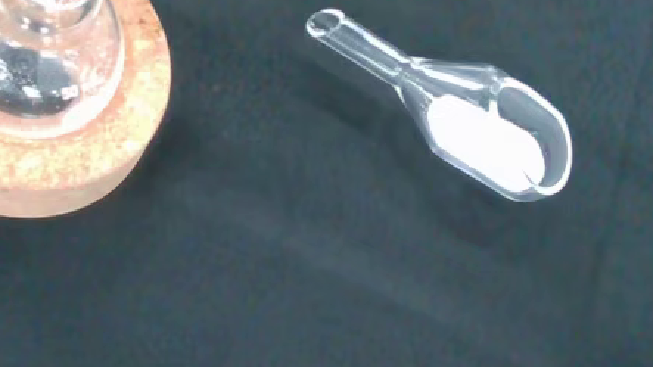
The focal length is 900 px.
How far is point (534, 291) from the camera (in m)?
0.332
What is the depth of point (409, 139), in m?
0.323
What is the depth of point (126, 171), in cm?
26.7
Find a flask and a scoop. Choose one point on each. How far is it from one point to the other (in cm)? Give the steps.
Flask: at (25, 43), depth ≈ 22.9 cm
Scoop: at (470, 118), depth ≈ 31.9 cm
Offset across the image ≈ 13.0 cm
Depth offset = 31.9 - 22.9 = 9.0 cm
Distance = sqrt(offset across the image^2 + depth offset^2) = sqrt(13.0^2 + 9.0^2) = 15.8 cm
